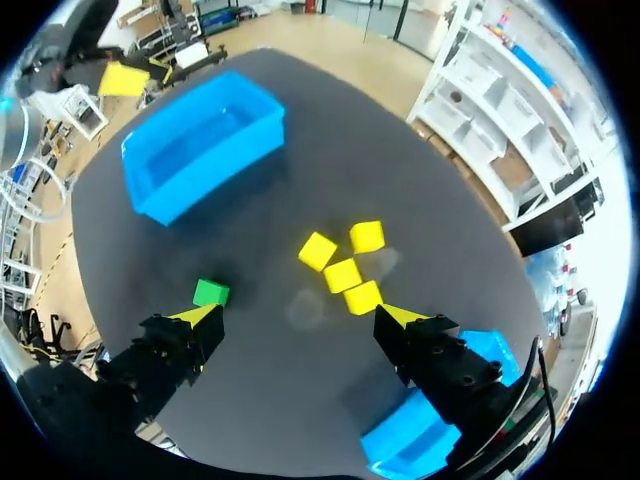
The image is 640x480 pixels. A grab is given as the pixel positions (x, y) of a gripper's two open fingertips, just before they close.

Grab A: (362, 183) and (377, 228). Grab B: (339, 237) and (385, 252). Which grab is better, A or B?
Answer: B

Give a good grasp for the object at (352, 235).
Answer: [[342, 241], [385, 238]]

